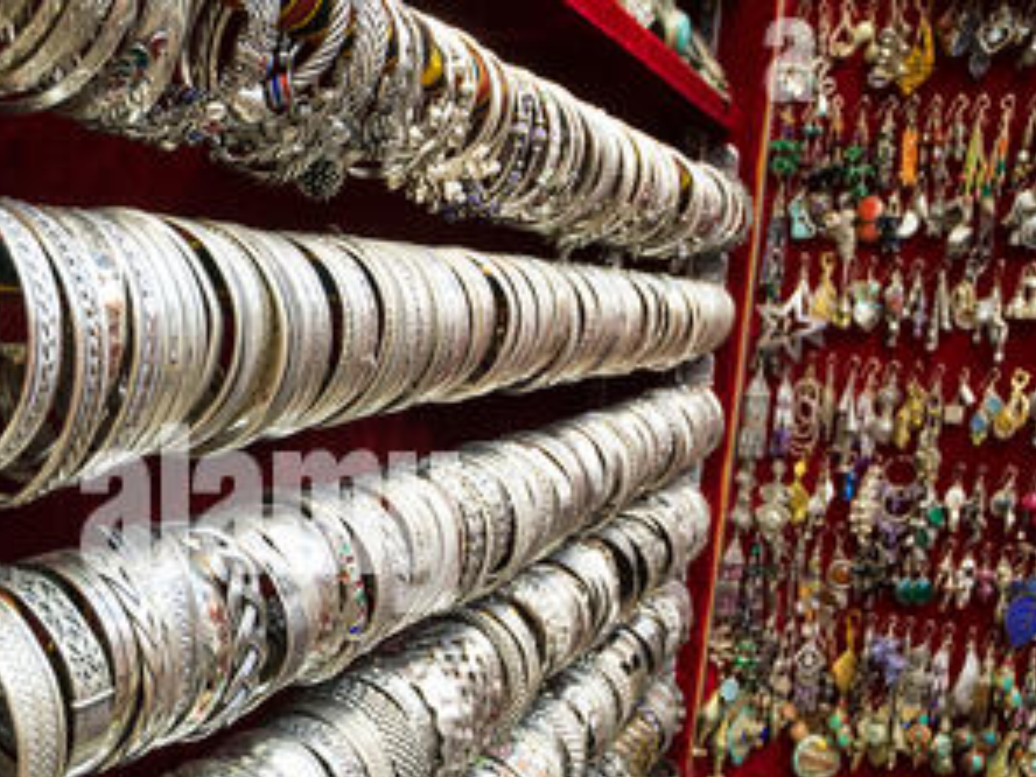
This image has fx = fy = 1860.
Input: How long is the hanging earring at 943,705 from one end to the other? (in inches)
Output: 2.6 in
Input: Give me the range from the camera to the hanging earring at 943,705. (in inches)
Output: 31.5 in
